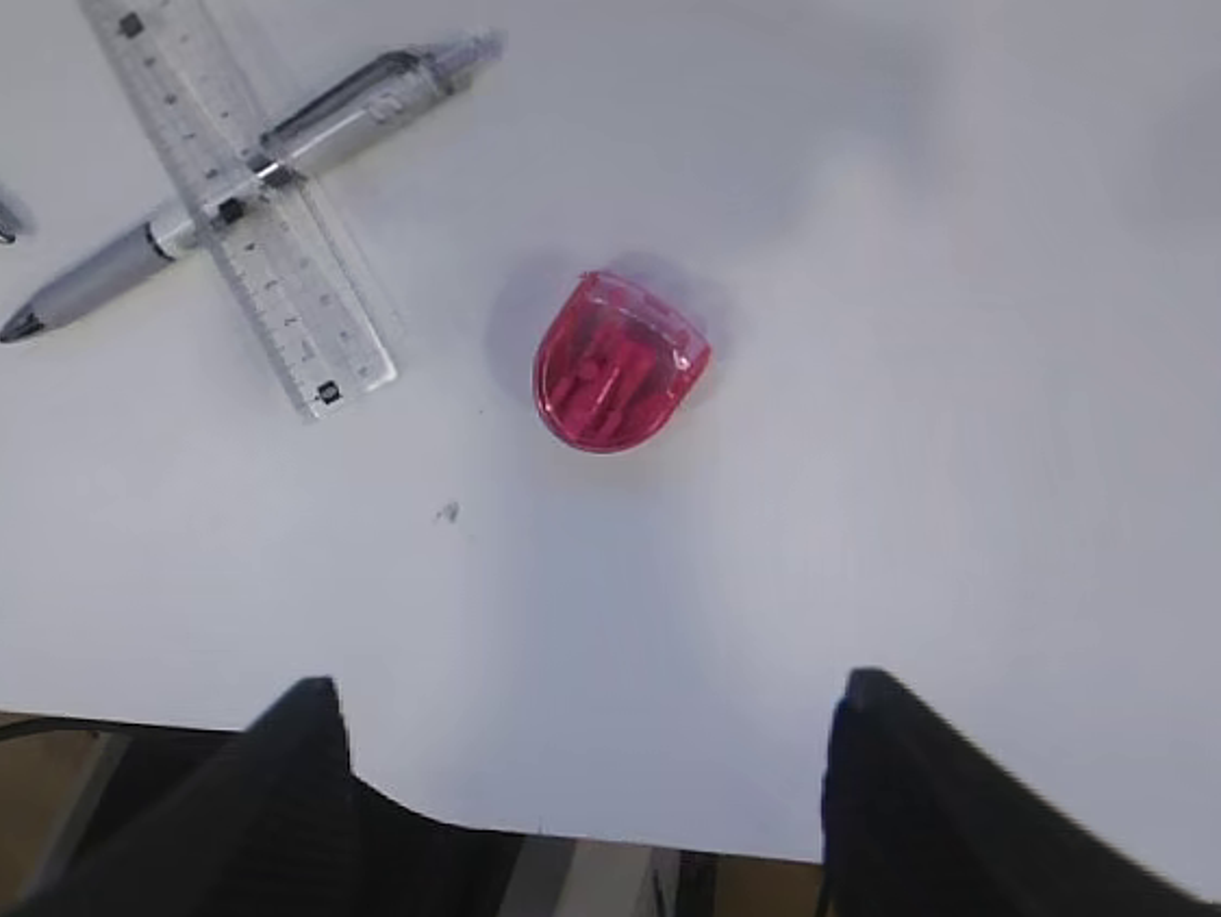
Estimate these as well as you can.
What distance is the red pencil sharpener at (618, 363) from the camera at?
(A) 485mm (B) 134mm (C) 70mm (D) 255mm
(D)

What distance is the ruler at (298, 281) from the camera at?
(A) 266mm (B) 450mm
(A)

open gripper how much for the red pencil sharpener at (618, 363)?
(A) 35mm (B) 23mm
(A)

